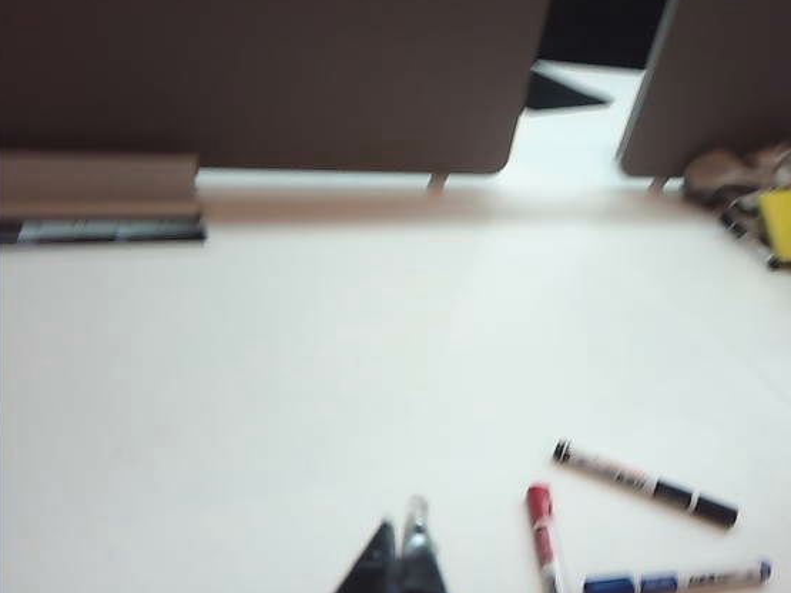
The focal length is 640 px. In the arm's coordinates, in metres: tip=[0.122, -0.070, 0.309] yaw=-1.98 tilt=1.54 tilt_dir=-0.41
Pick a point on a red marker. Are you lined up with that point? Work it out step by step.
Red marker: pixel (546, 563)
Going straight down, the gripper lands: below the image
Error right in the image ≈ 0.104 m
Error up in the image ≈ 0.212 m
Image right, in the arm's axes = (cos(yaw), sin(yaw)) = (cos(-1.98), sin(-1.98)) = (-0.398, -0.917)
Image up, in the arm's axes = (-sin(yaw), cos(yaw)) = (0.917, -0.398)
Move = error right * image right + error up * image up = 0.104 * (-0.398, -0.917) + 0.212 * (0.917, -0.398) = (0.153, -0.180) m
Target = tip + move = (0.122, -0.070) + (0.153, -0.180) = (0.275, -0.250) m
Length of the move = sqrt(0.153^2 + (-0.180)^2) = 0.236 m
Lined up (within 0.02 m)? 0.236 >= 0.02, so no
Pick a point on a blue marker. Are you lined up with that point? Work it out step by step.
Blue marker: pixel (677, 582)
Going straight down, the gripper lands: below the image
Error right in the image ≈ 0.194 m
Error up in the image ≈ 0.212 m
Image right, in the arm's axes = (cos(yaw), sin(yaw)) = (cos(-1.98), sin(-1.98)) = (-0.398, -0.917)
Image up, in the arm's axes = (-sin(yaw), cos(yaw)) = (0.917, -0.398)
Move = error right * image right + error up * image up = 0.194 * (-0.398, -0.917) + 0.212 * (0.917, -0.398) = (0.117, -0.262) m
Target = tip + move = (0.122, -0.070) + (0.117, -0.262) = (0.239, -0.332) m
Length of the move = sqrt(0.117^2 + (-0.262)^2) = 0.287 m
Lined up (within 0.02 m)? 0.287 >= 0.02, so no
